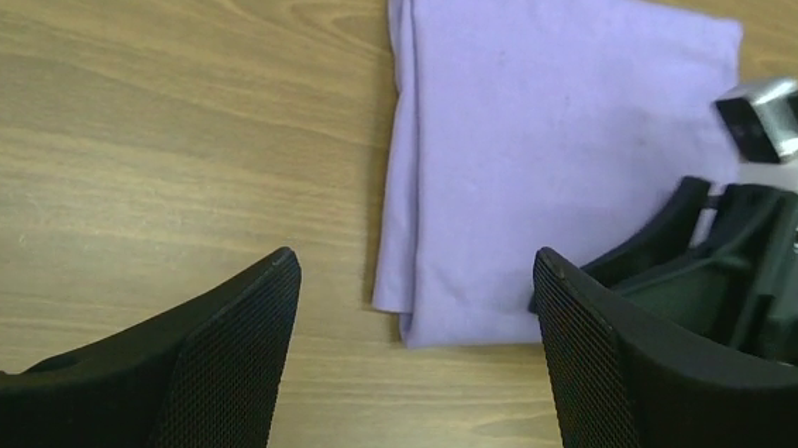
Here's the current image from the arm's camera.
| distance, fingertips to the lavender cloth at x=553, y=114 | 20.9 centimeters |
